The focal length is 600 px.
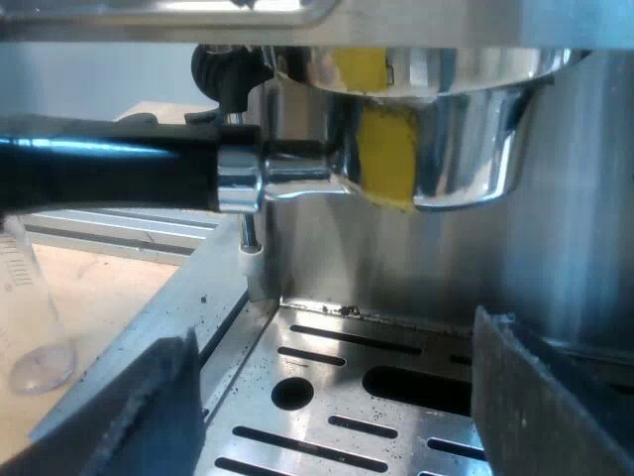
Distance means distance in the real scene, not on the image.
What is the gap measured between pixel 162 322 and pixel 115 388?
24.2cm

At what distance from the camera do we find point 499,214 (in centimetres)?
25.8

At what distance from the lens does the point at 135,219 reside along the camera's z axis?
465 mm

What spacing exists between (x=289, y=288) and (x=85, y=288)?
198mm

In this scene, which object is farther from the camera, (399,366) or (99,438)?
(399,366)

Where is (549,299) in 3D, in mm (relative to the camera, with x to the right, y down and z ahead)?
(100, 23, 272)

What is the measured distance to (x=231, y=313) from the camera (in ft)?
1.061

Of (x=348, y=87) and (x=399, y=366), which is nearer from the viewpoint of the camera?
(x=348, y=87)

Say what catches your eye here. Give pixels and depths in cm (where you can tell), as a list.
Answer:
- dark handle (109, 174): 20.1 cm
- measuring glass (30, 317)
- drip tray (327, 397): 26.4 cm

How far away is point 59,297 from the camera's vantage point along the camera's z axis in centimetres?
43.0

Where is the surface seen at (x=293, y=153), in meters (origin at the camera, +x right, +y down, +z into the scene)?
(-0.011, -0.034, 0.215)

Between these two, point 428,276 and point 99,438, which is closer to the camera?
point 99,438

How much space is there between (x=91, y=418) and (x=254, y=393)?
7.62 inches

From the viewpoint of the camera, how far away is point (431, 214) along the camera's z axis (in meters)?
0.266

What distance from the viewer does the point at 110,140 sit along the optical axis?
20.1cm

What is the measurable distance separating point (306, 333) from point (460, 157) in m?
0.140

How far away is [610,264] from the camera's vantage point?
257 millimetres

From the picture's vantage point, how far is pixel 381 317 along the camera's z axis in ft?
0.990
